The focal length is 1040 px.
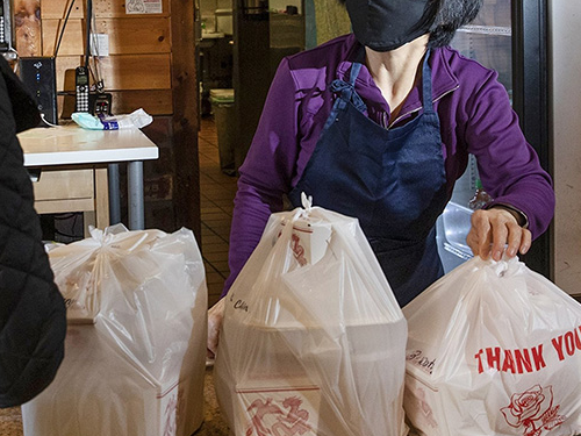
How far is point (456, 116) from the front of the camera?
7.15 ft

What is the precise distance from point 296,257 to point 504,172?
30.4 inches

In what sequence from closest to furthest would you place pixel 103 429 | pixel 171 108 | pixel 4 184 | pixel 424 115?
pixel 4 184
pixel 103 429
pixel 424 115
pixel 171 108

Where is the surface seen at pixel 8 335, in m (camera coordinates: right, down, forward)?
(-0.29, 0.12, 1.07)

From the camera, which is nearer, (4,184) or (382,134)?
(4,184)

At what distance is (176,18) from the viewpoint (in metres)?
5.81

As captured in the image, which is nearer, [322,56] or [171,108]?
[322,56]

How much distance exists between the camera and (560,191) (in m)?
2.61

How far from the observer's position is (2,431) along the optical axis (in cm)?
163

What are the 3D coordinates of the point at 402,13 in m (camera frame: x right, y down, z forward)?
(0.22, -0.41, 2.10)

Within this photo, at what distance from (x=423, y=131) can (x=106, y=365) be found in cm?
100

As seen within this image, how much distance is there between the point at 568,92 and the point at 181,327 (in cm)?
146

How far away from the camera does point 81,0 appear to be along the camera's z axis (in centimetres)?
567

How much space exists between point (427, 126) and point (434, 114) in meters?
0.03

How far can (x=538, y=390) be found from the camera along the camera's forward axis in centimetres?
153

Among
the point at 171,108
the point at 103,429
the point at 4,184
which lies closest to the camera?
the point at 4,184

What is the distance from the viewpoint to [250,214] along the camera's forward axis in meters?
2.14

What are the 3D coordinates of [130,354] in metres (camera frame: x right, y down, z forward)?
(-0.21, 0.18, 1.39)

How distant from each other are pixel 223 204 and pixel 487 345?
267 inches

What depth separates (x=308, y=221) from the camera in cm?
149

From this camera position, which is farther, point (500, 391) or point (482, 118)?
point (482, 118)

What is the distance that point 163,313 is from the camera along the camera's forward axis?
1.43 meters

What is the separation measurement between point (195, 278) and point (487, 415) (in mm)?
459
